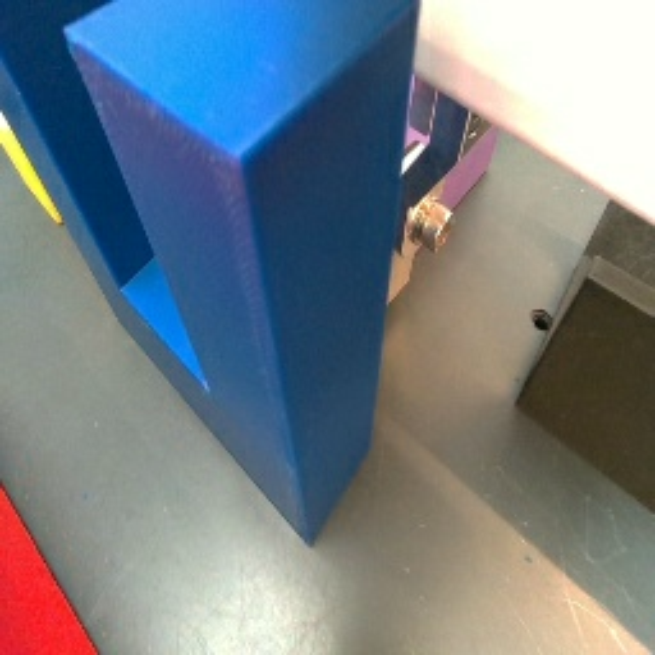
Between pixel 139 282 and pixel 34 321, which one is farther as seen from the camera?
pixel 34 321

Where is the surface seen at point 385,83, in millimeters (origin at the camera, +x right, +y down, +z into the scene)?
(8, -22, 48)

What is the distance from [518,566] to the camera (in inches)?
4.37

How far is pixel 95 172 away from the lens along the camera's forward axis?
0.097 m

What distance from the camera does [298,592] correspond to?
0.110 meters

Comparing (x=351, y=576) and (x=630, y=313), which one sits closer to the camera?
(x=630, y=313)

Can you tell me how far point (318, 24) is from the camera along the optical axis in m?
0.044

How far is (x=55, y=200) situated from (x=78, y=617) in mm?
88

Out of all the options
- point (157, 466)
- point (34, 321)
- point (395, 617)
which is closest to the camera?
point (395, 617)

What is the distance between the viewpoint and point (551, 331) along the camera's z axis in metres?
0.119

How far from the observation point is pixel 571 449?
0.409 ft

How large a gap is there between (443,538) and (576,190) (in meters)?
0.137

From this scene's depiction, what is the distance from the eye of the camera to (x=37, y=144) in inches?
3.56

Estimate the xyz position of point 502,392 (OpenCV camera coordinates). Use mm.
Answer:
(62, 16, 135)

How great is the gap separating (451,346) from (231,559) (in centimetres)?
9.0

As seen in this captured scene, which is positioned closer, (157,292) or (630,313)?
(630,313)

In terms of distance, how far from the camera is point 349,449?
105 mm

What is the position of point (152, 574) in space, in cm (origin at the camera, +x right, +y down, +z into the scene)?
(-4.8, 5.2, 11.3)

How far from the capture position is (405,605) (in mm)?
108

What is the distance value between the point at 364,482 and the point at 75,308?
12.3 cm

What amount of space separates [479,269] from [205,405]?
0.367 feet

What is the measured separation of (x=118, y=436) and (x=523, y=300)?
150 millimetres

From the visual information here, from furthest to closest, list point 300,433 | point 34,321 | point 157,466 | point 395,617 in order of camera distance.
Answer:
point 34,321
point 157,466
point 395,617
point 300,433
